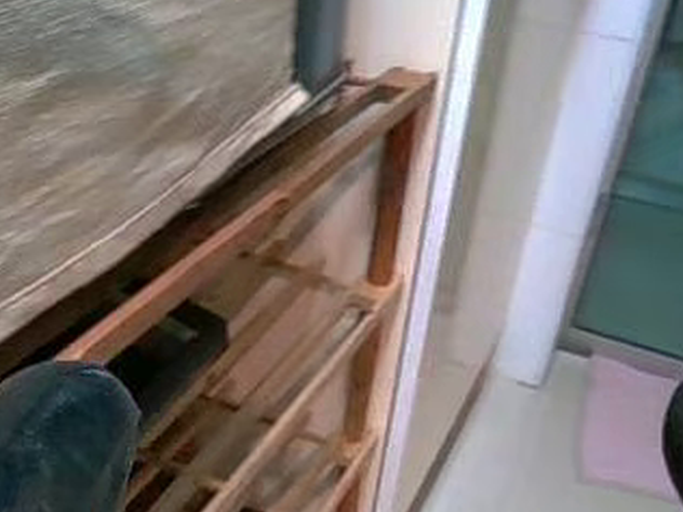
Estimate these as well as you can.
depth excess of point (x=515, y=299) over point (x=381, y=186) = 52.0 cm
sensor-to-point (x=303, y=147) distance = 52.8 cm
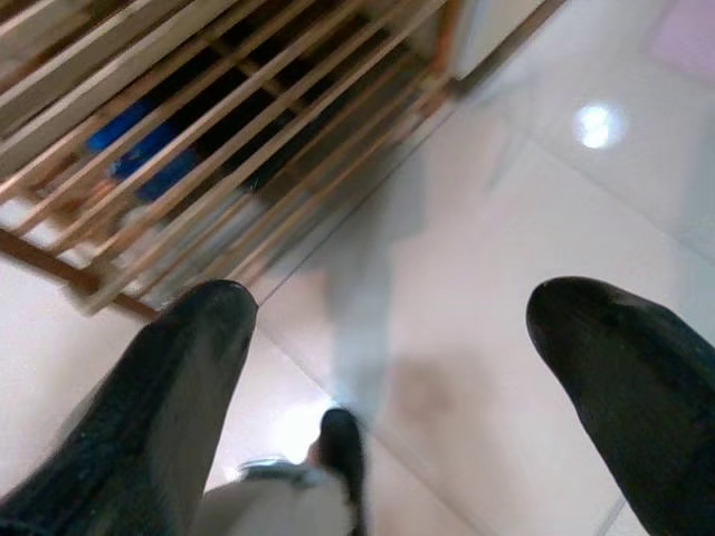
depth excess of point (x=419, y=456) over point (x=591, y=322) = 51.1 cm
sensor-to-point (x=564, y=39) distance = 80.3 cm
